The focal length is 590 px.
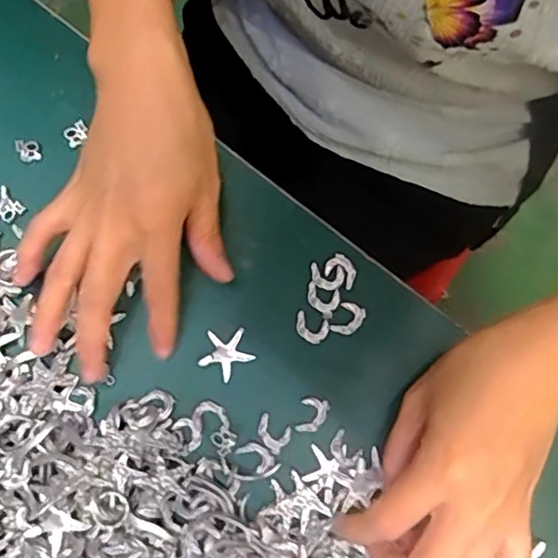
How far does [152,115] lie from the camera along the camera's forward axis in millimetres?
282

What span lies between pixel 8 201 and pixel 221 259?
0.133 m

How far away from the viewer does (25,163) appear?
0.348 m

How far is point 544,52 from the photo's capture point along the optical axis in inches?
9.60

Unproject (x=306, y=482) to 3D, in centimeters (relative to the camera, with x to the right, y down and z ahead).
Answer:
(1.4, 10.5, 30.9)

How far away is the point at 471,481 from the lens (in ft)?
0.793

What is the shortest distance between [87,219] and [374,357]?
0.550 ft

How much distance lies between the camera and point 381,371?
322 mm

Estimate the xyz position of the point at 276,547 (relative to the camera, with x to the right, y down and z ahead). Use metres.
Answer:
(-0.001, 0.133, 0.297)

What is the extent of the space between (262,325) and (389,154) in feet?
0.579

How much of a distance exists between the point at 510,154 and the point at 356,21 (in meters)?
0.179

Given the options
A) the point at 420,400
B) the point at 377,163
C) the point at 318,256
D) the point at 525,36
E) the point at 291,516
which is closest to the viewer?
the point at 525,36

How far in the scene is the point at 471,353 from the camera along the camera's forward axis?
0.270 metres

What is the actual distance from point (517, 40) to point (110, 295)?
0.221m

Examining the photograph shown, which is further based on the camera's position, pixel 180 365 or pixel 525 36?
pixel 180 365

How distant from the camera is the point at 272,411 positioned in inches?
12.59

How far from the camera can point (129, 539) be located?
298 mm

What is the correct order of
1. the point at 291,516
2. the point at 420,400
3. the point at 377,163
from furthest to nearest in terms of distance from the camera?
the point at 377,163, the point at 291,516, the point at 420,400

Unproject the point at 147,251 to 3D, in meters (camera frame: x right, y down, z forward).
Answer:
(-0.065, -0.014, 0.292)

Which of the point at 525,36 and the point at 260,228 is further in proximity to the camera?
the point at 260,228

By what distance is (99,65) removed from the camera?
0.293 m

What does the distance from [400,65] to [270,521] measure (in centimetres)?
26.8
